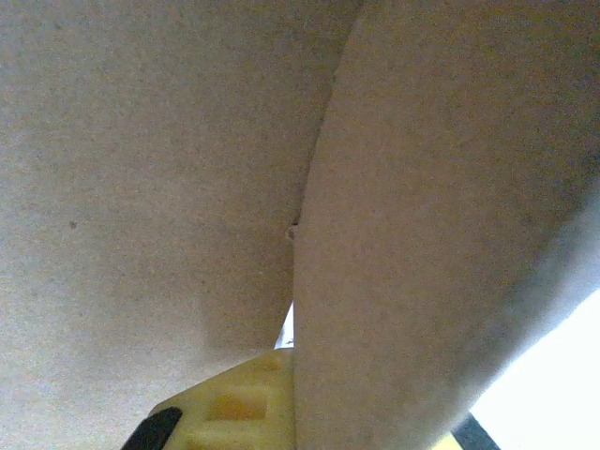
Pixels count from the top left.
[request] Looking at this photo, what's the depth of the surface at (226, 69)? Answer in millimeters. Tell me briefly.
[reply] The depth is 61 mm.
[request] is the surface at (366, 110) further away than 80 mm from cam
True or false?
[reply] false
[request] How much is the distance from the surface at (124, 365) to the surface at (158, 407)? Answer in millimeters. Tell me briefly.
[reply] It comes to 35 mm.
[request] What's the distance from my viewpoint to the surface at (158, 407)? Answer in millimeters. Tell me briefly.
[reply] 65 mm, roughly.
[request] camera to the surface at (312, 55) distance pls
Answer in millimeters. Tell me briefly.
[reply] 63 mm from the camera.
